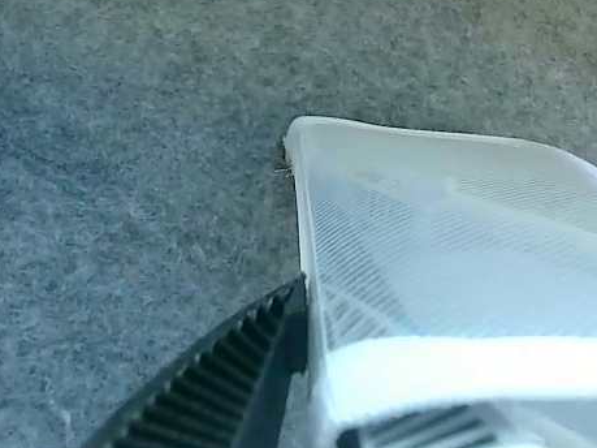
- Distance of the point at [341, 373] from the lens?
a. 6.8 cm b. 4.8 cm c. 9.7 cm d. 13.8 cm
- c. 9.7 cm
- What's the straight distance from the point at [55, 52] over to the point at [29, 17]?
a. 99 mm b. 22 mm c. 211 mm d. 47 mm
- b. 22 mm
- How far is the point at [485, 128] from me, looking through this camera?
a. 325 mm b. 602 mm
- a. 325 mm
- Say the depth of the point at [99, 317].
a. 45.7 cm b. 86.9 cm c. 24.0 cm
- c. 24.0 cm
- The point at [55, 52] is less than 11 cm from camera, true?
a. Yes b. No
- b. No
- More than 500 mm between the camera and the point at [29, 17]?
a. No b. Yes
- a. No
